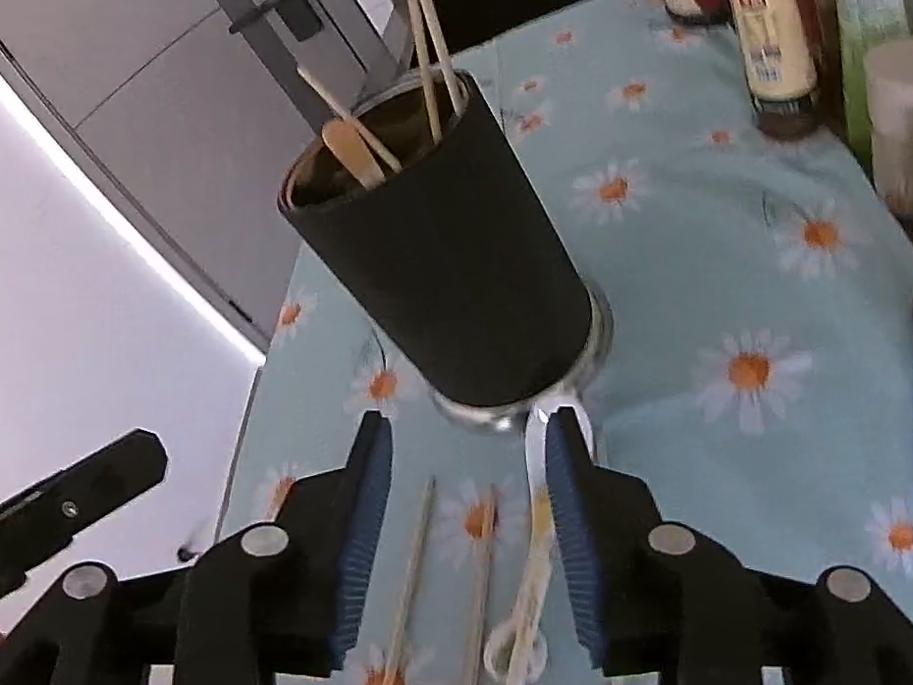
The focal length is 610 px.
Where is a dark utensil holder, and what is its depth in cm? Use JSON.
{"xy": [451, 255], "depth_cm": 26.9}
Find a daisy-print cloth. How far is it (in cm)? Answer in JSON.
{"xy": [756, 278], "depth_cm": 30.9}
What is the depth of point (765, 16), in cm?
30.3
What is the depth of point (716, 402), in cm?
27.3
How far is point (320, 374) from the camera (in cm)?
42.6
